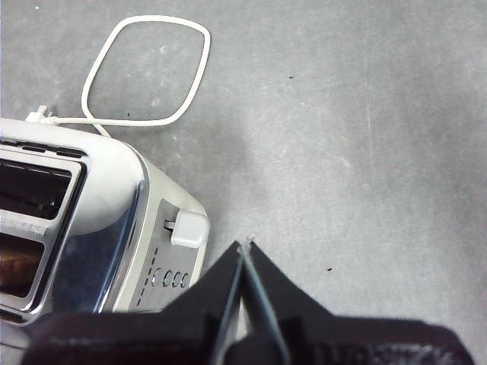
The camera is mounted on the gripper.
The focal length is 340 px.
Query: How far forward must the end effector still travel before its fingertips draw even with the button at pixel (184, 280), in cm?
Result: 15.6
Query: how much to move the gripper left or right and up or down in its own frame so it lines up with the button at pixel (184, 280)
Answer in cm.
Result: left 6.2 / down 13.5
